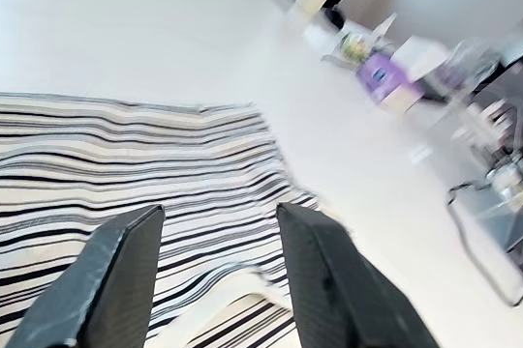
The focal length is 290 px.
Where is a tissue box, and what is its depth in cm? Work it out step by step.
Location: (384, 78)
Opposite edges: (365, 62), (409, 107)
Size in the image = sqrt((409 - 365)^2 + (107 - 62)^2) = 63 px
Physical size ≈ 13.1 cm
Depth = focal length * physical size / size in the image = 290 * 13.1 / 63 = 60.3 cm
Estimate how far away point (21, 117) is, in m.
0.212
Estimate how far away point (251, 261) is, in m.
0.231
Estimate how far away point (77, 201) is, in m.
0.195
